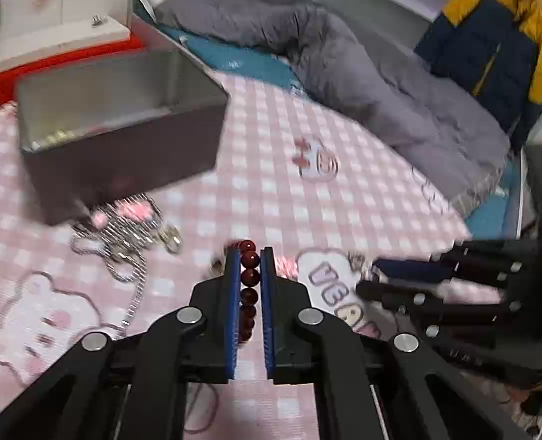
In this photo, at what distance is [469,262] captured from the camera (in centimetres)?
18.4

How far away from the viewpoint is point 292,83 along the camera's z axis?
102.4 cm

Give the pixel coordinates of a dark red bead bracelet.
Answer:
[249,277]

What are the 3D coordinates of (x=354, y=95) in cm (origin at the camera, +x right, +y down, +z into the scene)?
(23.5, -33.8, 78.4)

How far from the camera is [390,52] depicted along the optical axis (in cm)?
113.6

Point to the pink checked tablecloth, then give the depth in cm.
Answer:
(348, 182), 28.5 cm

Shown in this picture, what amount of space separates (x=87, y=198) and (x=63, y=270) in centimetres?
5.0

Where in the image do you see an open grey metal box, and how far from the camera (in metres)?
[118,132], 0.155 metres

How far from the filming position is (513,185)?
952 mm

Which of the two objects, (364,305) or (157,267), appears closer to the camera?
(157,267)

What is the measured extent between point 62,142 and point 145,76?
0.419 ft

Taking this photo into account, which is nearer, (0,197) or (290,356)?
(290,356)

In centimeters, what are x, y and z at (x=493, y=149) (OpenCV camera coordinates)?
(78.4, -21.4, 85.3)

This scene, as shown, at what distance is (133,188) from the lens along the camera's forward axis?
198 mm

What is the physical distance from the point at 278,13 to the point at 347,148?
1.011 meters

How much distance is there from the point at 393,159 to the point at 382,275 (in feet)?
0.568

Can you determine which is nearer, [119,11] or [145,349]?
[145,349]

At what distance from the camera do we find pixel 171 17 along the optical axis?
1.074 meters

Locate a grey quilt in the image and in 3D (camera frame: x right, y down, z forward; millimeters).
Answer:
(348, 71), at (234, -428, 812)

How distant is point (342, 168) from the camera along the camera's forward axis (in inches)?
11.68

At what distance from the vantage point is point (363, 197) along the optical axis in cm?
27.8
